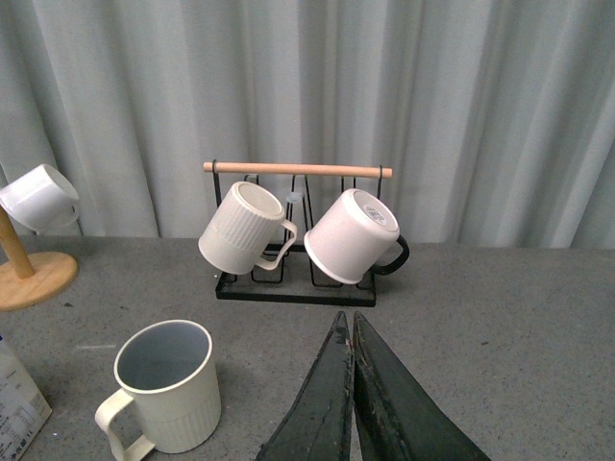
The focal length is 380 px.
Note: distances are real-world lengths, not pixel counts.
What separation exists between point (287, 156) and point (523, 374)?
0.44m

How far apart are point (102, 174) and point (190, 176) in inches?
5.52

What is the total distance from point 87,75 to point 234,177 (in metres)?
0.25

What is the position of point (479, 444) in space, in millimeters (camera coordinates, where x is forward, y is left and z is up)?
(359, -162, -198)

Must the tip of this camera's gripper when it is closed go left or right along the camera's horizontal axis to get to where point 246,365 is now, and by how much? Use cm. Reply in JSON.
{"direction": "left", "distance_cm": 7.9}

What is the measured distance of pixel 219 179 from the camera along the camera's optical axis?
0.55 meters

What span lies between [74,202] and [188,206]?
0.590 ft

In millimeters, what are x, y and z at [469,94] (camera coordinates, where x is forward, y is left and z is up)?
(552, -234, 204)

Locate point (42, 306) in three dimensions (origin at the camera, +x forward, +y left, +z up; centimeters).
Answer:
(52.5, 36.8, -10.0)

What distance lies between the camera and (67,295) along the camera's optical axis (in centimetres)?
54.7

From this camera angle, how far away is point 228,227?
0.46 meters

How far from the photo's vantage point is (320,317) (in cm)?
50.9

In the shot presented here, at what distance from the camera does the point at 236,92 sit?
1.870 feet

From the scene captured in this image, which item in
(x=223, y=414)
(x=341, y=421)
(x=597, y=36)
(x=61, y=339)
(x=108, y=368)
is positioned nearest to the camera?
(x=341, y=421)

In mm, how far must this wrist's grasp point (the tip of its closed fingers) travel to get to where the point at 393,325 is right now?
421

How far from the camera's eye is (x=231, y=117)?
0.58 m

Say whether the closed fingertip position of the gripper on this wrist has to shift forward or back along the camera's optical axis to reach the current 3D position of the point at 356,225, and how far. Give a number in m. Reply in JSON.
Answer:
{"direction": "forward", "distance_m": 0.336}

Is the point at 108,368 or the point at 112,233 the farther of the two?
the point at 112,233

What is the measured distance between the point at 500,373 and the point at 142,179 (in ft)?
1.95

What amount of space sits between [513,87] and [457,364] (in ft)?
1.38

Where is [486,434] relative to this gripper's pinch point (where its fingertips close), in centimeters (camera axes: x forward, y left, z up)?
(26.7, -16.5, -17.1)

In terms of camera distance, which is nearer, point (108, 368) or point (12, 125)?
point (108, 368)

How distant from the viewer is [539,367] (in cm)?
43.8

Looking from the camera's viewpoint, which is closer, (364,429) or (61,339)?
(364,429)

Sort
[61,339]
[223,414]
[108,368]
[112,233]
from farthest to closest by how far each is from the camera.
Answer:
[112,233] → [61,339] → [108,368] → [223,414]

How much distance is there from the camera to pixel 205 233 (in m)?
0.49

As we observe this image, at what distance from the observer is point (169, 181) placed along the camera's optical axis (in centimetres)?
65.0
